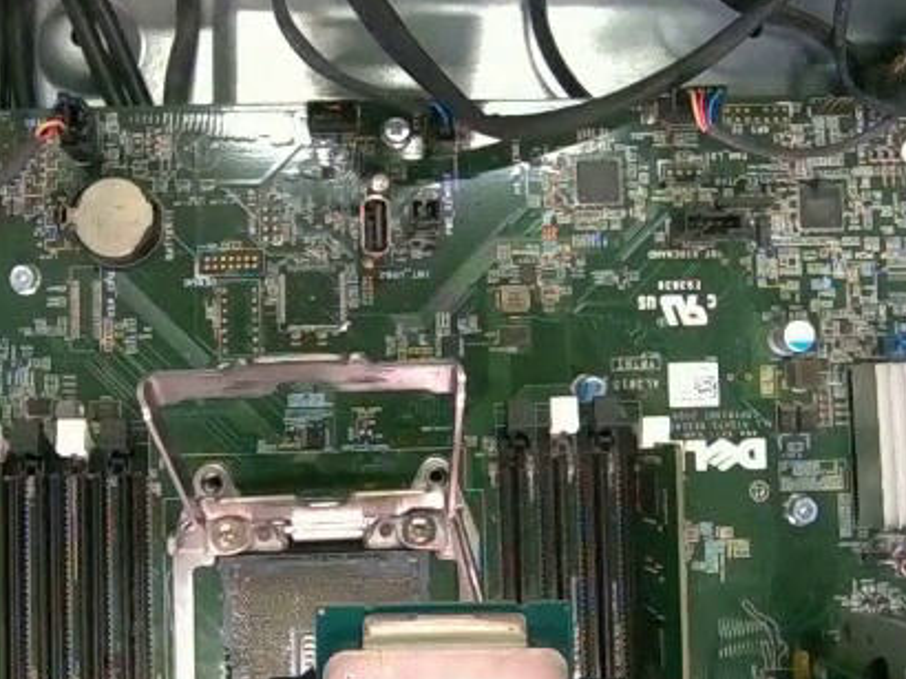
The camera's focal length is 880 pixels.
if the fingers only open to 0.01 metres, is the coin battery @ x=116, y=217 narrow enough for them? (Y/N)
N
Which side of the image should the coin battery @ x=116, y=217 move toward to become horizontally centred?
Right
